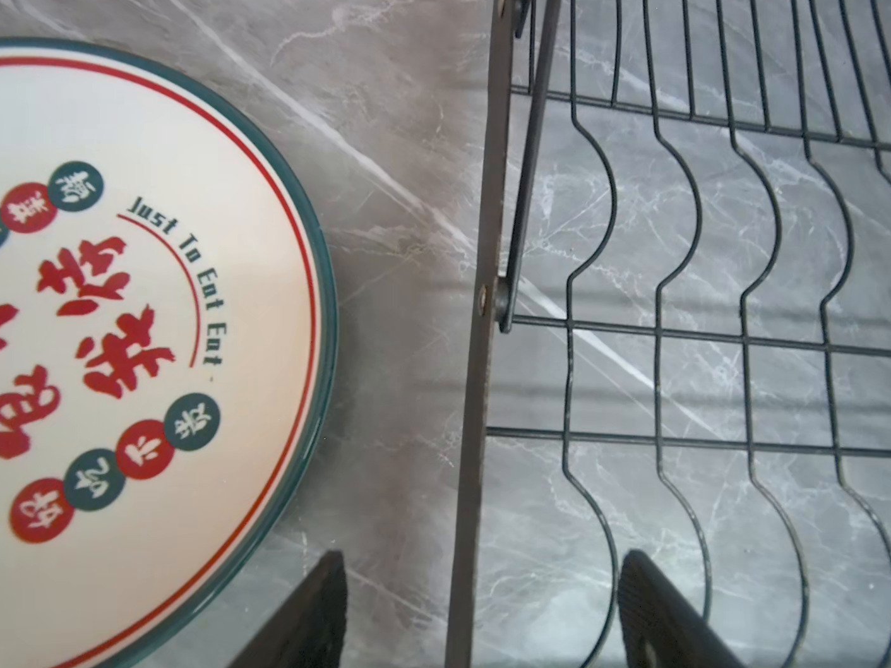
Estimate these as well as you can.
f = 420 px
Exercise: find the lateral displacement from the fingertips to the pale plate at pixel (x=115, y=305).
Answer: Left 5.2 inches
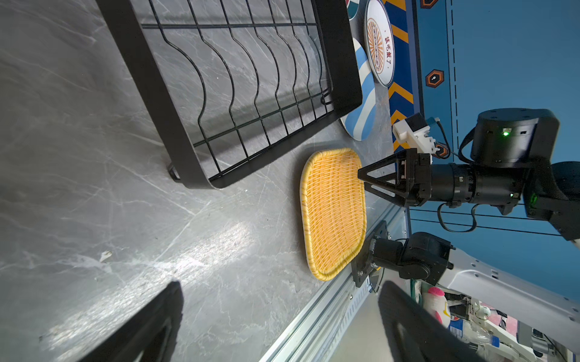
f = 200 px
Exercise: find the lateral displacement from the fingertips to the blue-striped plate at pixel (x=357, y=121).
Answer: Right 6.8 inches
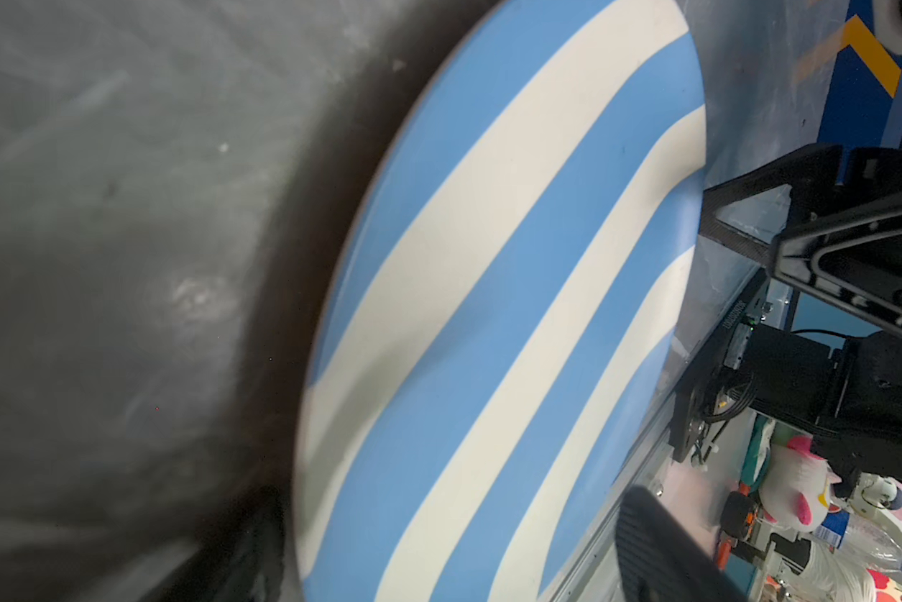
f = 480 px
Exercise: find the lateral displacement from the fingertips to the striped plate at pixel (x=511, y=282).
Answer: Right 0.6 inches
